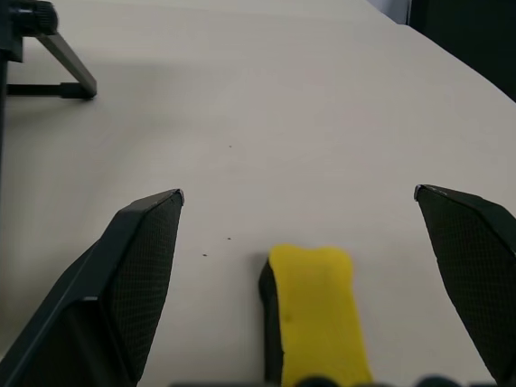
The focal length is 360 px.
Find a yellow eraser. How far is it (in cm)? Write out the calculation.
Location: (317, 316)
Edge pixels: (264, 319), (358, 313)
Size in pixels = √((358 − 264)² + (319 − 313)²) = 94 px
Real size ≈ 3.6 cm
Depth = focal length × real size / size in pixels = 360 × 3.6 / 94 = 13.8 cm
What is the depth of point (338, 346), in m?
0.12
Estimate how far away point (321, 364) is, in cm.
11.9
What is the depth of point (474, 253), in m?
0.08
